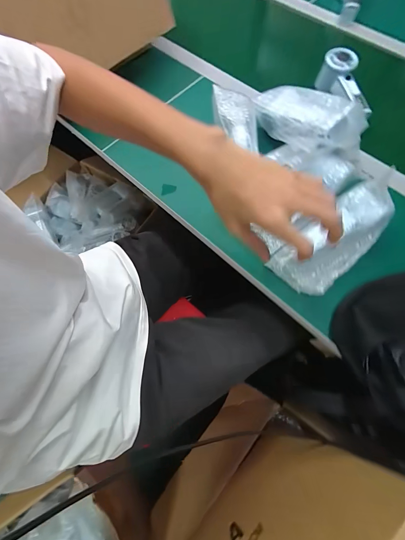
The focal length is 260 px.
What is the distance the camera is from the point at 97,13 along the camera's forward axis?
0.440m

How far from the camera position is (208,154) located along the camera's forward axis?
264mm

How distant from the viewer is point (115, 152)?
0.498 m

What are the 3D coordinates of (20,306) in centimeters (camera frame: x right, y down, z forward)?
(-20.2, 4.0, 26.5)

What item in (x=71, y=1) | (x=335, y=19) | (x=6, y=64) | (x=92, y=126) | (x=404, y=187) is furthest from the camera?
(x=335, y=19)

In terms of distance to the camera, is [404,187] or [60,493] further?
[60,493]

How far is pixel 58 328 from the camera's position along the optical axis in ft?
1.041

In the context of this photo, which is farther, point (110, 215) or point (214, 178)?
point (110, 215)

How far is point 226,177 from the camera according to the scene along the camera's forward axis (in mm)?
263

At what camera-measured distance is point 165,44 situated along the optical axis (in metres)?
0.612

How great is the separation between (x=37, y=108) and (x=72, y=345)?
0.284 meters

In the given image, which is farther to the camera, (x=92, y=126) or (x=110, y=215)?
(x=110, y=215)

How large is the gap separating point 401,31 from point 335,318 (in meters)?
0.924

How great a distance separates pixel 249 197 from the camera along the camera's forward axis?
26.5cm

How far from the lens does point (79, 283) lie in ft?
1.170

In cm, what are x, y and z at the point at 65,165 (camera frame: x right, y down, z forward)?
(-51.2, -38.5, 90.0)

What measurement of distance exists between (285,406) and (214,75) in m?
0.789

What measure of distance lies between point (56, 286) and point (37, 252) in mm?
59

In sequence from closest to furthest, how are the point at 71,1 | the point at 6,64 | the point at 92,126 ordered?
1. the point at 6,64
2. the point at 92,126
3. the point at 71,1

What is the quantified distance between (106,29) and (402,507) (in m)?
0.810

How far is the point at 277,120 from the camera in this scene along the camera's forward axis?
1.490 ft

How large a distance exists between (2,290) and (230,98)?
0.463 m

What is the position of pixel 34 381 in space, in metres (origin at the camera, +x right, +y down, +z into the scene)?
(-0.201, 0.133, 0.288)
